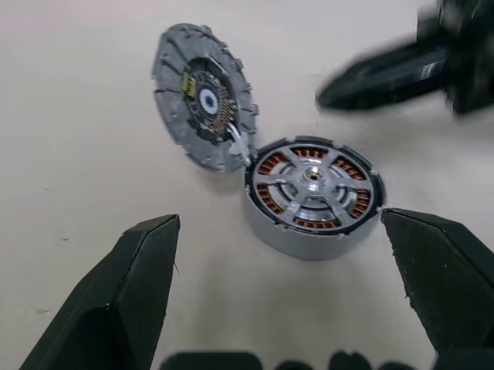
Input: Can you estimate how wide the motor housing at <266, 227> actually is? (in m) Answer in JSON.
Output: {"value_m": 0.079}
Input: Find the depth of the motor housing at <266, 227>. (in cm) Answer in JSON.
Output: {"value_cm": 16.5}
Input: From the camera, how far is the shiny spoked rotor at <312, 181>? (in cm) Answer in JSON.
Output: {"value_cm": 18.0}
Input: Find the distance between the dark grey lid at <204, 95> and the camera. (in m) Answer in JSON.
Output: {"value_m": 0.173}
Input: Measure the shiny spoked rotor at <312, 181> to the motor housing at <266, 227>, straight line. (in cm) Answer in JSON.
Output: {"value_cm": 4.1}
